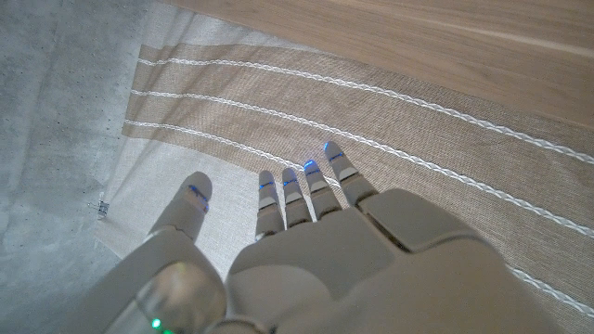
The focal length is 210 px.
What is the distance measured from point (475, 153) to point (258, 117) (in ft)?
1.613

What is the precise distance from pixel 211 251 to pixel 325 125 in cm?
46.7

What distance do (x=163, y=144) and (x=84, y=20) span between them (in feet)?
1.394

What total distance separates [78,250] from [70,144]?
1.522ft

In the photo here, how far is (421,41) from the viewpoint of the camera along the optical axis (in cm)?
33.7

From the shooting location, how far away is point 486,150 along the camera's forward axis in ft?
1.301

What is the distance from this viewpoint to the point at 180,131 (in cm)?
68.3

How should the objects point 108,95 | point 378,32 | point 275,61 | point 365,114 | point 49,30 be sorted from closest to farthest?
point 378,32 → point 365,114 → point 275,61 → point 49,30 → point 108,95

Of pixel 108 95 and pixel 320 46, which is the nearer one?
pixel 320 46

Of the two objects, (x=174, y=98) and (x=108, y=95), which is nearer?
(x=174, y=98)

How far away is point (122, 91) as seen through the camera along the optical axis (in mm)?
823

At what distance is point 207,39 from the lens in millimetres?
664

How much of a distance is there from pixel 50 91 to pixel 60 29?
0.587 feet

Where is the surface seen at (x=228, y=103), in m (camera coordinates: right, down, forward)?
(-0.189, -0.187, 0.616)

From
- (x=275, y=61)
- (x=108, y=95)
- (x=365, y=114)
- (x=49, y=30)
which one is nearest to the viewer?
(x=365, y=114)

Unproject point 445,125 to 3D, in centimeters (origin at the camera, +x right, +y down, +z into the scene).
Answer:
(30.8, -8.6, 42.0)

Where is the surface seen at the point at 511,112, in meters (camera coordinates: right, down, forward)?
(0.411, -0.102, 0.390)

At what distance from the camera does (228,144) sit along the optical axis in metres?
0.609

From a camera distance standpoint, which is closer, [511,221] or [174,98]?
[511,221]

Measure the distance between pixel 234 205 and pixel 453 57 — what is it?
55.9 centimetres

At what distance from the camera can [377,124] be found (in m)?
0.461

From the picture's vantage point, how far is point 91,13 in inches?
26.56

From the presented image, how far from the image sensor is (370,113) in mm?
467
